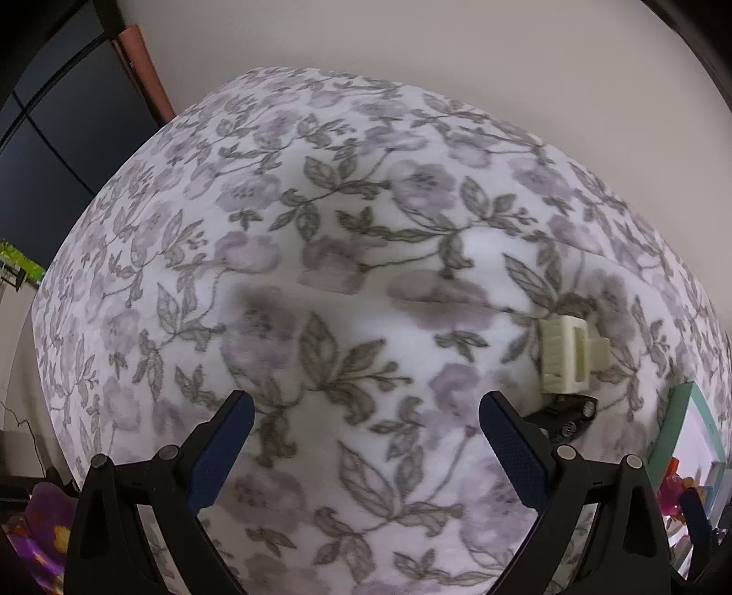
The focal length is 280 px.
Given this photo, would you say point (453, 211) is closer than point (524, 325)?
No

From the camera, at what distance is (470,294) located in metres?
0.195

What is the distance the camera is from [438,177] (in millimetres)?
234

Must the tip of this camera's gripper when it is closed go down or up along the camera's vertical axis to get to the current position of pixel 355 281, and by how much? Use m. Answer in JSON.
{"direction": "up", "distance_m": 0.058}

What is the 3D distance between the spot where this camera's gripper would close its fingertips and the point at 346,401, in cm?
5.0

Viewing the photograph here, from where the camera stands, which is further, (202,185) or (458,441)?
(202,185)

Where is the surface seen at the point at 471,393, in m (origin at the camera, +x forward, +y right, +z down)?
(0.171, 0.071, 0.052)

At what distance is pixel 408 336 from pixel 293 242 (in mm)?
119

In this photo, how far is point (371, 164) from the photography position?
9.64 inches

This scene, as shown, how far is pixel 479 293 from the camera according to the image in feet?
0.637

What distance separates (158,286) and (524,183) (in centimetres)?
37.5

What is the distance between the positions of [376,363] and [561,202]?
0.810 feet

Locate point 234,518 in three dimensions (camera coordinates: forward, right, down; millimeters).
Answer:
(147, -94, 148)

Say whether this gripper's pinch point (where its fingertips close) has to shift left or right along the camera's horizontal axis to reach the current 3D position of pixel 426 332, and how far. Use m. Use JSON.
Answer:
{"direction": "right", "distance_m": 0.041}

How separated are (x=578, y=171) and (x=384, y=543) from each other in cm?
41.9

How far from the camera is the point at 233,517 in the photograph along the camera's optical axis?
148 mm

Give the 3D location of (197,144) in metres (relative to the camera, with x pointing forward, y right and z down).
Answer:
(0.297, -0.240, -0.244)

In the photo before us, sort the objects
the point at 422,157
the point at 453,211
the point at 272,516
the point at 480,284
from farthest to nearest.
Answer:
1. the point at 422,157
2. the point at 453,211
3. the point at 480,284
4. the point at 272,516

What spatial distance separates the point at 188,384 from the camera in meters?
0.183

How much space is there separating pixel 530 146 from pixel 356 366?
0.318 m

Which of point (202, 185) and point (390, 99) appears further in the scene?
point (390, 99)

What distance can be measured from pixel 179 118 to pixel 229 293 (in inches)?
18.15

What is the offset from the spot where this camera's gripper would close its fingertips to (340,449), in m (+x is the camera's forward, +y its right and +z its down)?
(0.034, -0.015, 0.051)

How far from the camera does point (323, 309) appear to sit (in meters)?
0.190

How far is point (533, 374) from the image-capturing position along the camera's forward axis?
171mm

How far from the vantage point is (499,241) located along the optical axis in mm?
205

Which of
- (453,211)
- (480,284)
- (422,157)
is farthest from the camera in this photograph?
(422,157)
